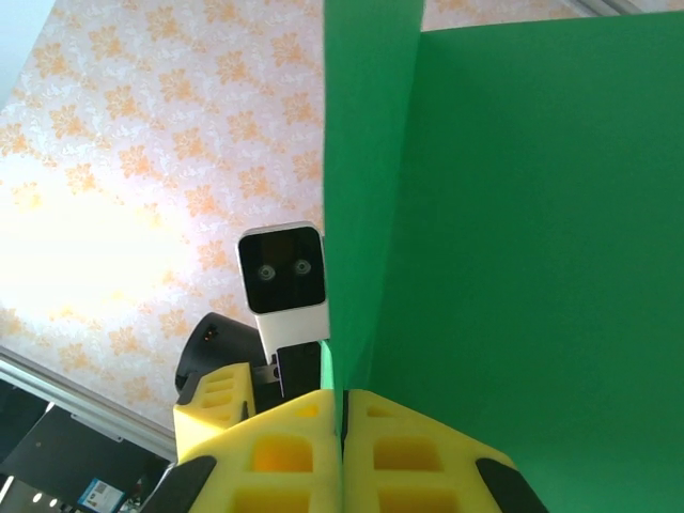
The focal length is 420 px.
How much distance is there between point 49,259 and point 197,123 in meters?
0.358

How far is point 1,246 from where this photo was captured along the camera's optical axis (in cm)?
71.6

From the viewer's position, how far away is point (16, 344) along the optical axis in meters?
0.750

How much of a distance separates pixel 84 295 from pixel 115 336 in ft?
0.295

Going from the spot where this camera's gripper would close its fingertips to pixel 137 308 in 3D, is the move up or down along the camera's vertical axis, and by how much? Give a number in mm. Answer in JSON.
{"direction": "down", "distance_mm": 63}

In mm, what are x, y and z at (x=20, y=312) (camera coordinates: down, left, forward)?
(107, 582, 740)

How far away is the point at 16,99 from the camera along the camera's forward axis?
66.8 centimetres

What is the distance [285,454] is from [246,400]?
0.089 m

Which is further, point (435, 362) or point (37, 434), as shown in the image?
point (37, 434)

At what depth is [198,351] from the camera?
272 millimetres

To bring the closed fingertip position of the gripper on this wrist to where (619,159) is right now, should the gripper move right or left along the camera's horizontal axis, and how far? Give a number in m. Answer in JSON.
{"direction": "right", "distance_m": 0.092}

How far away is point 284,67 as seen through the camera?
2.138 feet

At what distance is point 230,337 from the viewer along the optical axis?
0.279m

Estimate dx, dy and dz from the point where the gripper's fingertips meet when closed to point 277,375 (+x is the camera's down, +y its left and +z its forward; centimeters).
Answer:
(2.8, 3.6, 12.2)

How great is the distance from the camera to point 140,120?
673 millimetres

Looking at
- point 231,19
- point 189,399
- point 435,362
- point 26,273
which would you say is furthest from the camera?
point 26,273

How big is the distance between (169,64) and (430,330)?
683 millimetres

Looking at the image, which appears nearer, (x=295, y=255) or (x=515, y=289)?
(x=515, y=289)

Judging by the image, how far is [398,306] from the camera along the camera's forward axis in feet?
0.452

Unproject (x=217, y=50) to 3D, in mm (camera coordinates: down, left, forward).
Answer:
(-316, 201, 647)

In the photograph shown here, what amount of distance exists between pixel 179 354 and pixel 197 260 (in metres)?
0.182

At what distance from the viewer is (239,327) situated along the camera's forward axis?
0.947 ft

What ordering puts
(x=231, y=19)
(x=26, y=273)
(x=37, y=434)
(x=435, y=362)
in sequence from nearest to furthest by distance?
(x=435, y=362) < (x=231, y=19) < (x=26, y=273) < (x=37, y=434)

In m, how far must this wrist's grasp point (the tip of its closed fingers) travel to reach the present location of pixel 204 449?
0.036

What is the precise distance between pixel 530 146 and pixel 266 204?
1.918 ft

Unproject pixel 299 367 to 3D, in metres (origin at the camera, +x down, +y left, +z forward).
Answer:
(0.056, 0.023, 0.206)

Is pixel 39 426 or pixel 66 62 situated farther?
pixel 39 426
